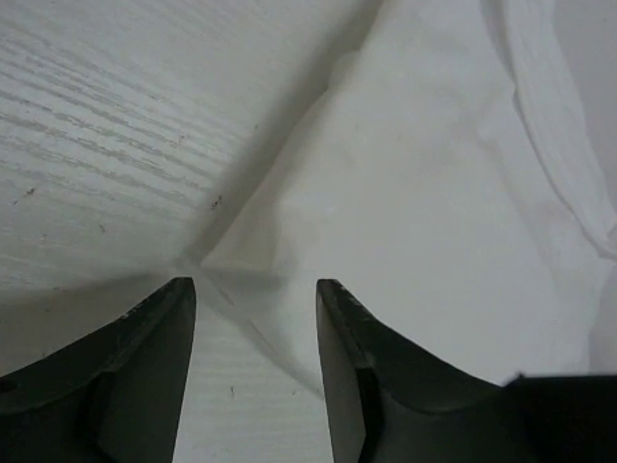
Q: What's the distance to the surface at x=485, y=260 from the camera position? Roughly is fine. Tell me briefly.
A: The camera sees the surface at x=485, y=260 at a depth of 29 cm.
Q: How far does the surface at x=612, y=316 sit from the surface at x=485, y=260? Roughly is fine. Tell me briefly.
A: The distance from the surface at x=485, y=260 to the surface at x=612, y=316 is 24 cm.
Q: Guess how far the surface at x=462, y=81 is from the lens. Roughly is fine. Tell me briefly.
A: Seen from the camera, the surface at x=462, y=81 lies at a depth of 25 cm.
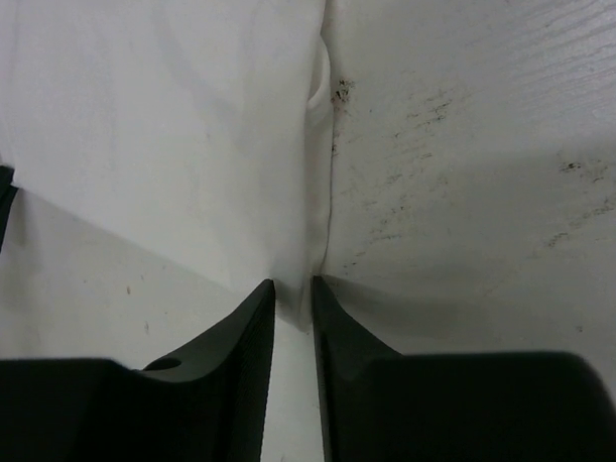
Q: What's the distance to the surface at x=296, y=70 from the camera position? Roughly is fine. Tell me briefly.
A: The camera sees the surface at x=296, y=70 at a depth of 13 cm.
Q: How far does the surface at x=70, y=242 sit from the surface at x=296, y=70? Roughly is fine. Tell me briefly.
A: The distance from the surface at x=296, y=70 to the surface at x=70, y=242 is 25 cm.
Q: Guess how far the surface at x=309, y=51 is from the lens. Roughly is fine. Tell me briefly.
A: Seen from the camera, the surface at x=309, y=51 lies at a depth of 13 cm.
